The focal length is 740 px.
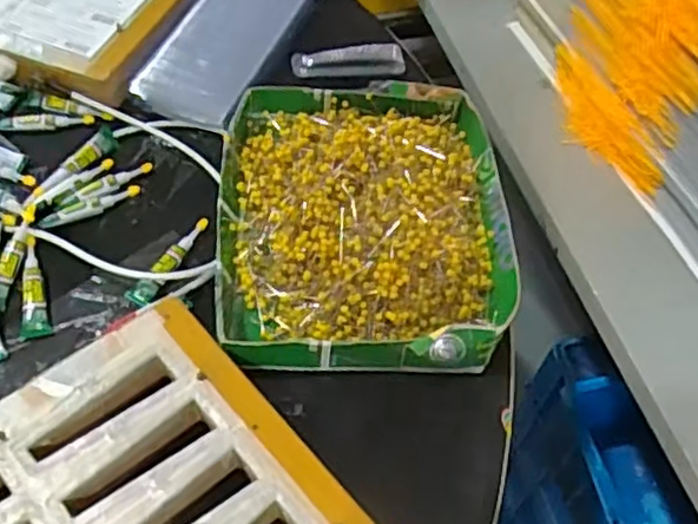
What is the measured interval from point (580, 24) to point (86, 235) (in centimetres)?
45.4

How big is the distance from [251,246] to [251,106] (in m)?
0.148

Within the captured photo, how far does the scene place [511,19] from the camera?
0.745 meters

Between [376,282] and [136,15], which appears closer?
[376,282]

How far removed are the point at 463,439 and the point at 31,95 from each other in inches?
18.55

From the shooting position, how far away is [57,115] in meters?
0.650

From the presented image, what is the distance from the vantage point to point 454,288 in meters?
0.538

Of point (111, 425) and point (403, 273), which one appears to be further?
point (403, 273)

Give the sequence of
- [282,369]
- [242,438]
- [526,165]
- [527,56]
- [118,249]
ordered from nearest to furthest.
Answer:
[242,438] → [282,369] → [118,249] → [526,165] → [527,56]

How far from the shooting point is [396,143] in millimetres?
586

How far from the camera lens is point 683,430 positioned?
507 millimetres

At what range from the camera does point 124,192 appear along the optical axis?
1.980 ft

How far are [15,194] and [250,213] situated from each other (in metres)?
0.182

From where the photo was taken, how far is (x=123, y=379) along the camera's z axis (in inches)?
18.79

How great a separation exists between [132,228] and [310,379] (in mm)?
193

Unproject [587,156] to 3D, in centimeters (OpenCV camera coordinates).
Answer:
(21.5, -9.5, 66.3)

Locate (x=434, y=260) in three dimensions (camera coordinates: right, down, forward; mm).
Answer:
(62, -1, 533)

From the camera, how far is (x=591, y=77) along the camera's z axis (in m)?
0.649

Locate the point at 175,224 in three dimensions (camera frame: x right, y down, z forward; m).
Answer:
(-0.137, -0.029, 0.591)

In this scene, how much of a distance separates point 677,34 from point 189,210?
0.398 meters

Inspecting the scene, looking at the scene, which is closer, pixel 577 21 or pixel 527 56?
pixel 577 21

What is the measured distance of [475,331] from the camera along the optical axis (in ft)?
1.643

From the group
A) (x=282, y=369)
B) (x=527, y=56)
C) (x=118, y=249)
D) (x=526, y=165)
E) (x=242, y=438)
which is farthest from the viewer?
(x=527, y=56)
